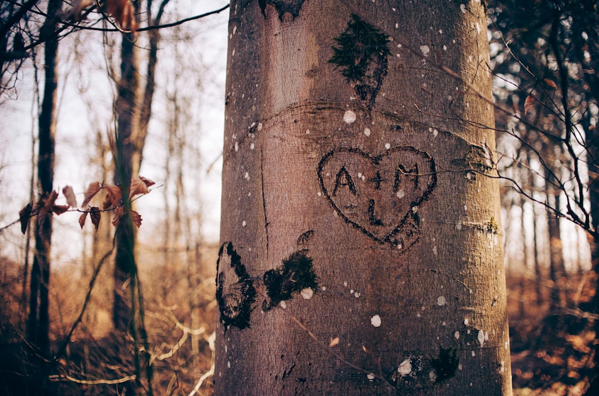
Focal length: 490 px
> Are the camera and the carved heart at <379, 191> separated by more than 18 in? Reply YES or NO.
YES
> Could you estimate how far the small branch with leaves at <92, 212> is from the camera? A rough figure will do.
33 in
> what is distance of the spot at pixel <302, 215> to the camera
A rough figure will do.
26 in
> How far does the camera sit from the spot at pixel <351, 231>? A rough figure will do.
25 in
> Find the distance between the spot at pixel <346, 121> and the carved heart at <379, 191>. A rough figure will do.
4 in
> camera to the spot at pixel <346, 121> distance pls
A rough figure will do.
27 in
